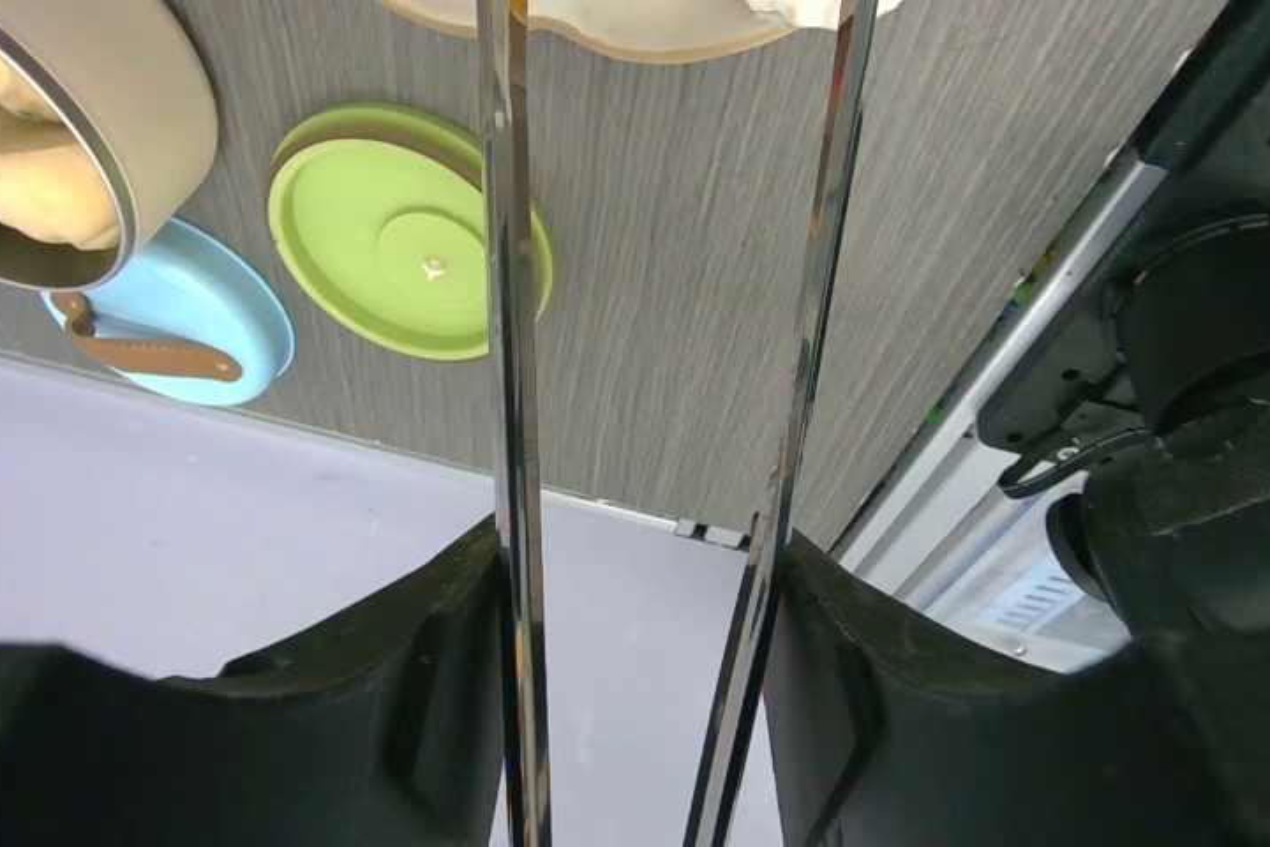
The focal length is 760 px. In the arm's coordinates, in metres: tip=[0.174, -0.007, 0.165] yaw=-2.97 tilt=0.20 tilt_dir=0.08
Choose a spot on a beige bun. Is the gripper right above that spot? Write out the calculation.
Beige bun: pixel (18, 166)
Spot straight below the gripper: (735, 132)
Gap right in the image: about -0.221 m
Gap up in the image: about -0.002 m
Image right, in the arm's axes = (cos(yaw), sin(yaw)) = (cos(-2.97), sin(-2.97)) = (-0.985, -0.171)
Image up, in the arm's axes = (-sin(yaw), cos(yaw)) = (0.171, -0.985)
Move = gap right * image right + gap up * image up = -0.221 * (-0.985, -0.171) + (-0.002) * (0.171, -0.985) = (0.217, 0.040) m
Goal = tip + move = (0.174, -0.007) + (0.217, 0.040) = (0.391, 0.033) m
Length of the move = sqrt(0.217^2 + 0.040^2) = 0.221 m
Lined up (within 0.02 m)? 0.221 >= 0.02, so no
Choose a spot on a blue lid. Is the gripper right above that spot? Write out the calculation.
Blue lid: pixel (168, 325)
Spot straight below the gripper: (735, 132)
Gap right in the image: about -0.243 m
Gap up in the image: about -0.102 m
Image right, in the arm's axes = (cos(yaw), sin(yaw)) = (cos(-2.97), sin(-2.97)) = (-0.985, -0.171)
Image up, in the arm's axes = (-sin(yaw), cos(yaw)) = (0.171, -0.985)
Move = gap right * image right + gap up * image up = -0.243 * (-0.985, -0.171) + (-0.102) * (0.171, -0.985) = (0.222, 0.142) m
Goal = tip + move = (0.174, -0.007) + (0.222, 0.142) = (0.396, 0.135) m
Length of the move = sqrt(0.222^2 + 0.142^2) = 0.264 m
Lined up (within 0.02 m)? 0.264 >= 0.02, so no
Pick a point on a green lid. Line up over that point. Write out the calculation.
Green lid: pixel (404, 230)
Spot straight below the gripper: (735, 132)
Gap right in the image: about -0.120 m
Gap up in the image: about -0.044 m
Image right, in the arm's axes = (cos(yaw), sin(yaw)) = (cos(-2.97), sin(-2.97)) = (-0.985, -0.171)
Image up, in the arm's axes = (-sin(yaw), cos(yaw)) = (0.171, -0.985)
Move = gap right * image right + gap up * image up = -0.120 * (-0.985, -0.171) + (-0.044) * (0.171, -0.985) = (0.111, 0.064) m
Goal = tip + move = (0.174, -0.007) + (0.111, 0.064) = (0.285, 0.057) m
Length of the move = sqrt(0.111^2 + 0.064^2) = 0.128 m
Already lined up (within 0.02 m)? 0.128 >= 0.02, so no
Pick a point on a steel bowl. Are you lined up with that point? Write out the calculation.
Steel bowl: pixel (133, 89)
Spot straight below the gripper: (735, 132)
Gap right in the image: about -0.181 m
Gap up in the image: about 0.018 m
Image right, in the arm's axes = (cos(yaw), sin(yaw)) = (cos(-2.97), sin(-2.97)) = (-0.985, -0.171)
Image up, in the arm's axes = (-sin(yaw), cos(yaw)) = (0.171, -0.985)
Move = gap right * image right + gap up * image up = -0.181 * (-0.985, -0.171) + 0.018 * (0.171, -0.985) = (0.181, 0.013) m
Goal = tip + move = (0.174, -0.007) + (0.181, 0.013) = (0.355, 0.006) m
Length of the move = sqrt(0.181^2 + 0.013^2) = 0.181 m
Lined up (within 0.02 m)? 0.181 >= 0.02, so no
